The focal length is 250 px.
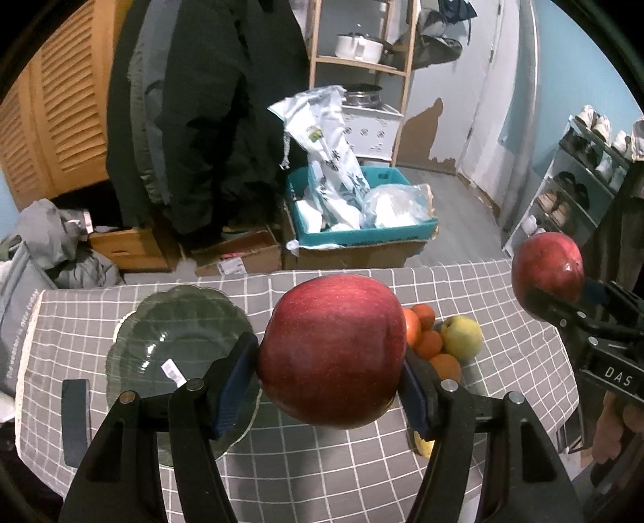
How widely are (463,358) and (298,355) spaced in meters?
0.335

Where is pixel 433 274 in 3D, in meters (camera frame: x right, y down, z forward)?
(0.207, 0.005, 0.418)

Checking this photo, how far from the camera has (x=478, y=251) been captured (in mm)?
1104

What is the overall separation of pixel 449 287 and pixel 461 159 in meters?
1.723

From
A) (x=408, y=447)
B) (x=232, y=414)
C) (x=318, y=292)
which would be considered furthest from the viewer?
(x=408, y=447)

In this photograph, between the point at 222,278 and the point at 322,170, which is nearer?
the point at 222,278

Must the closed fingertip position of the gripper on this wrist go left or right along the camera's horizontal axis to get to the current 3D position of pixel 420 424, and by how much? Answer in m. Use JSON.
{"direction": "right", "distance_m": 0.033}

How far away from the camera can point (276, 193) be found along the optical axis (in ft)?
1.997

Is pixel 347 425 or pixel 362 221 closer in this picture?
pixel 347 425

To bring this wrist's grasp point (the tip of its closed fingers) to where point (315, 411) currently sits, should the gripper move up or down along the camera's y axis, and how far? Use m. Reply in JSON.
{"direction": "down", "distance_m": 0.018}

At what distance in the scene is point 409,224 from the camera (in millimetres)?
584

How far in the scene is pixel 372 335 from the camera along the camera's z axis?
0.086 meters

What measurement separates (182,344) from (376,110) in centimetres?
73.0

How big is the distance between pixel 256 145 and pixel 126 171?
1.087ft

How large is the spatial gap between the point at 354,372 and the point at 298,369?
0.066 ft

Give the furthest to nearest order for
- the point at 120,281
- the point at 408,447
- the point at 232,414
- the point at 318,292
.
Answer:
1. the point at 120,281
2. the point at 408,447
3. the point at 318,292
4. the point at 232,414

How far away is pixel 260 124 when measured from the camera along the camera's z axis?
0.462 m

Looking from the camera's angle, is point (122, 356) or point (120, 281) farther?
point (120, 281)

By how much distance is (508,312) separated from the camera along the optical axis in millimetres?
397

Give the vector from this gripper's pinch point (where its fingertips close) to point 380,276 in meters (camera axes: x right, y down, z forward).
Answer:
(0.101, -0.026, 0.271)

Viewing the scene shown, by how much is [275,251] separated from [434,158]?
1.522 m

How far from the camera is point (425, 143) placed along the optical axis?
58.40 inches

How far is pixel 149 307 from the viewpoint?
310 mm

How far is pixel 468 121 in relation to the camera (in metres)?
1.323

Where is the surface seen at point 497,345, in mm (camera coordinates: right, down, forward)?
(328, 137, 356)

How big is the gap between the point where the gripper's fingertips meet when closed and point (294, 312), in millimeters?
42

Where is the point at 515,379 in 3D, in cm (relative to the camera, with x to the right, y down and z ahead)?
(34.9, 19.4, 30.7)
